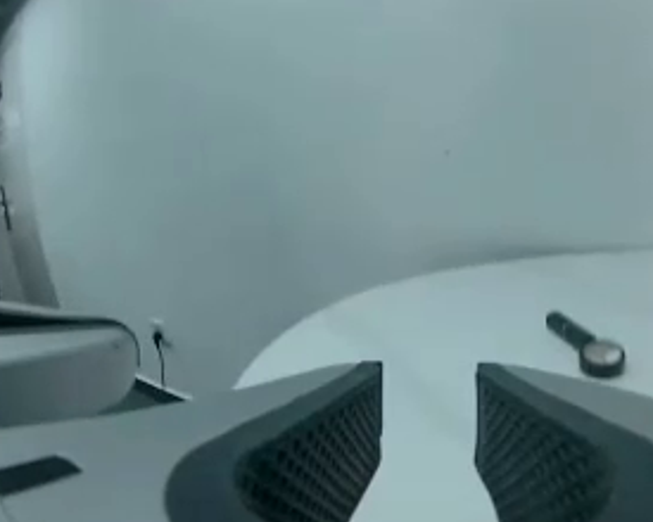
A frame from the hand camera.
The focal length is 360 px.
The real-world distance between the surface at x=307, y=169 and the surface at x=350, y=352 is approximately 517 millimeters.
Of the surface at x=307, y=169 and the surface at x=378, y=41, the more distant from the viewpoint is the surface at x=307, y=169.
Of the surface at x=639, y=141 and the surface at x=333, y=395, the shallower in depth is the surface at x=333, y=395.
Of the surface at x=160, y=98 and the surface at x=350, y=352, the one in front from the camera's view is the surface at x=350, y=352.
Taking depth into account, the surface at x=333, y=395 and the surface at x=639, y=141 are 673 millimeters apart.
